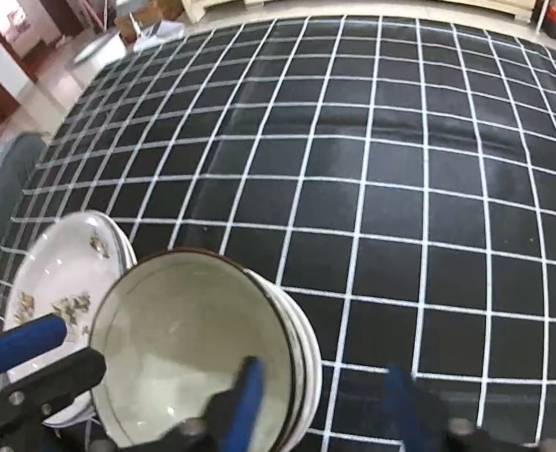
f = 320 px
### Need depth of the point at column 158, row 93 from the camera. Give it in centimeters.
39.9 centimeters

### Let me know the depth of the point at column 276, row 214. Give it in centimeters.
25.9 centimeters

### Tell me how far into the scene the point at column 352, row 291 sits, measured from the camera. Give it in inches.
8.5 inches

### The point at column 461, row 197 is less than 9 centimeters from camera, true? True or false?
false

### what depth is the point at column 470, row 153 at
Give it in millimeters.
246 millimeters

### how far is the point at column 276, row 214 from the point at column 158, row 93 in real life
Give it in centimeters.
28.1 centimeters

